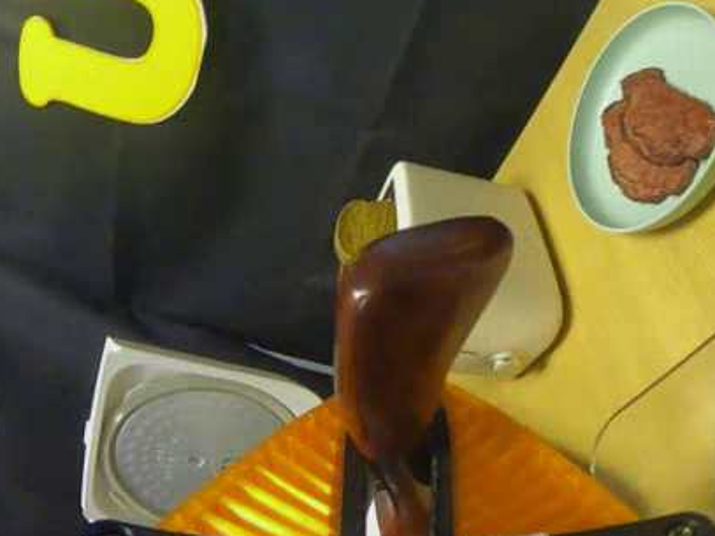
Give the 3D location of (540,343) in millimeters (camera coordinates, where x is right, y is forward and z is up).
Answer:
(170, 515, -87)

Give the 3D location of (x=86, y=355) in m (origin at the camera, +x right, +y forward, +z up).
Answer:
(-0.591, 1.140, -0.248)

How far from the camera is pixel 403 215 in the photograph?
0.547 metres

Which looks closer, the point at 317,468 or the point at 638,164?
the point at 317,468

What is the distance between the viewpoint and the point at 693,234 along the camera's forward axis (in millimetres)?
380

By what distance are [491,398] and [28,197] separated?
101.5 cm

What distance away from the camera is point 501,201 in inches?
23.28

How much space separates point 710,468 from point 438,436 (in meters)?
0.311

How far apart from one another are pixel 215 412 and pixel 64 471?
0.695 m

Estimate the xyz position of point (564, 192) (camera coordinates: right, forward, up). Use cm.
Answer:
(22.8, 58.7, 8.8)

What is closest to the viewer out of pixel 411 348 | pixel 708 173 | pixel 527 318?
pixel 411 348

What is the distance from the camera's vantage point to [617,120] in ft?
1.520

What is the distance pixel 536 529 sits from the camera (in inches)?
3.42

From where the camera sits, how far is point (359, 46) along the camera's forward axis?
698 millimetres

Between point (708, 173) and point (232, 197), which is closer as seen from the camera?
point (708, 173)

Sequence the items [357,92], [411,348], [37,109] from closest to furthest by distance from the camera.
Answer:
[411,348], [357,92], [37,109]

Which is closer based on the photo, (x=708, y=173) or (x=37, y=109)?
(x=708, y=173)

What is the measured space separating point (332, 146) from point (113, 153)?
0.409 meters

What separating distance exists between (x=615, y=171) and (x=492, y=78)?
312 mm

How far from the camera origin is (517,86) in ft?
2.328

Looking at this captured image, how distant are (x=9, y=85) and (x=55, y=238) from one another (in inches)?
16.79

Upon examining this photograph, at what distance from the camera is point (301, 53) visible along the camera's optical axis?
2.361 feet

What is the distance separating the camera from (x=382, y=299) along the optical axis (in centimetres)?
8.7
